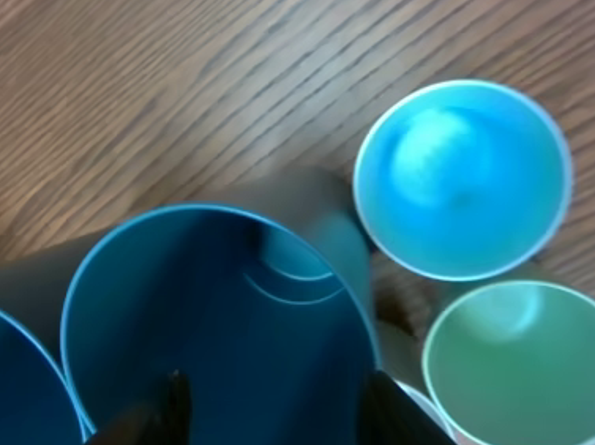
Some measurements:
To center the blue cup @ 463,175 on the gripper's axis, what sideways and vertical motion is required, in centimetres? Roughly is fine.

right by 10 cm, then down by 2 cm

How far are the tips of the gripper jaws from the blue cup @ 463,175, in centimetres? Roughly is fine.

around 21 cm

